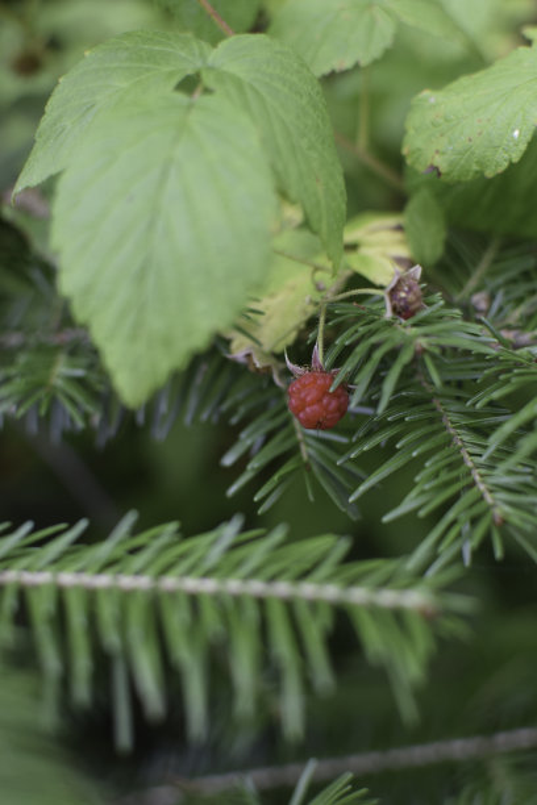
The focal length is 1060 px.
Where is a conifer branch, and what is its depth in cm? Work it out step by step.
Position in the image: (466, 457)
Edges: (421, 378), (502, 522)
Apparent span = sqrt((502 - 421)**2 + (522 - 378)**2) = 165 px
Actual span ~ 3.3 cm
Depth = focal length * actual span / apparent span = 1060 * 3.3 / 165 = 21.2 cm
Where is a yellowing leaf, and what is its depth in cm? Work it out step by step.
Position in the image: (283, 297)
Edges: (254, 359), (315, 237)
Apparent span = sqrt((315 - 254)**2 + (359 - 237)**2) = 136 px
Actual span ~ 3.4 cm
Depth = focal length * actual span / apparent span = 1060 * 3.4 / 136 = 26.5 cm
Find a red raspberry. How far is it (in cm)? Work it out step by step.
Position in the image: (317, 400)
Edges: (291, 383), (340, 417)
Apparent span = sqrt((340 - 291)**2 + (417 - 383)**2) = 60 px
Actual span ~ 1.3 cm
Depth = focal length * actual span / apparent span = 1060 * 1.3 / 60 = 23.0 cm
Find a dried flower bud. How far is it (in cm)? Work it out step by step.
Position in the image: (404, 293)
Edges: (399, 317), (413, 266)
Apparent span = sqrt((413 - 399)**2 + (317 - 266)**2) = 53 px
Actual span ~ 1.2 cm
Depth = focal length * actual span / apparent span = 1060 * 1.2 / 53 = 24.0 cm
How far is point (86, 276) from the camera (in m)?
0.212
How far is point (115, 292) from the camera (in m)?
0.210
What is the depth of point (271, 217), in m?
0.207
